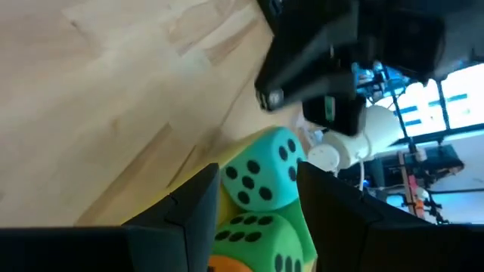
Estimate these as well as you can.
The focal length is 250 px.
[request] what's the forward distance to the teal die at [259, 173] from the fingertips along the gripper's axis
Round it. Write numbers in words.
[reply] six inches
